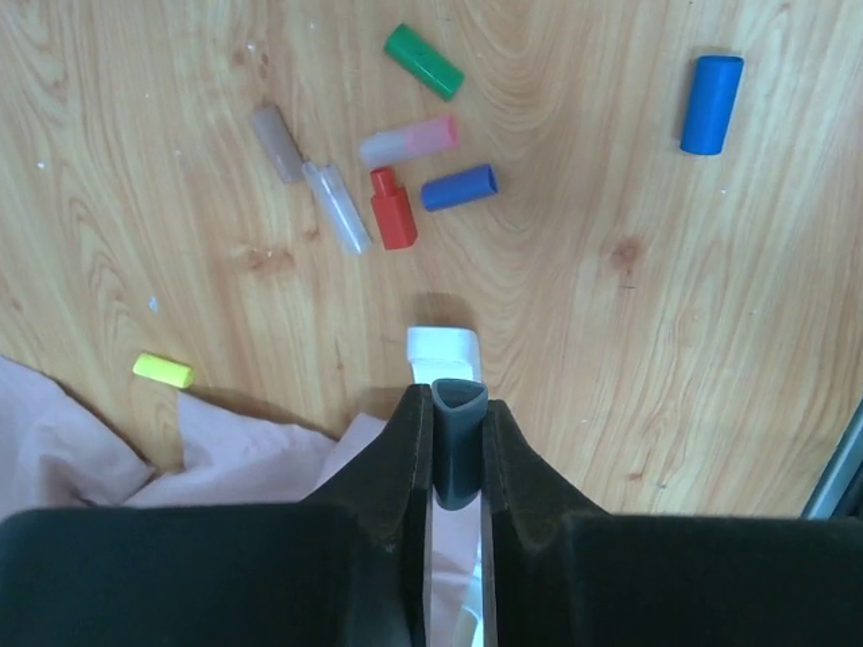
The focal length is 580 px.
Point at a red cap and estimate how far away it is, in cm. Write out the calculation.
Location: (390, 196)
Edge pixels: (380, 167), (402, 247)
Apparent span = √((402 − 380)² + (247 − 167)²) = 83 px
Real span ≈ 3.4 cm
Distance = focal length × real span / apparent span = 580 × 3.4 / 83 = 23.8 cm
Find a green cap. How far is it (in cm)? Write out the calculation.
Location: (417, 57)
Edge pixels: (391, 35), (456, 89)
Apparent span = √((456 − 391)² + (89 − 35)²) = 85 px
Real span ≈ 3.0 cm
Distance = focal length × real span / apparent span = 580 × 3.0 / 85 = 20.5 cm
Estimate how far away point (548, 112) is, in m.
0.221
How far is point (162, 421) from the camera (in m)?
0.366
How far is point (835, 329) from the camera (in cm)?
24.4
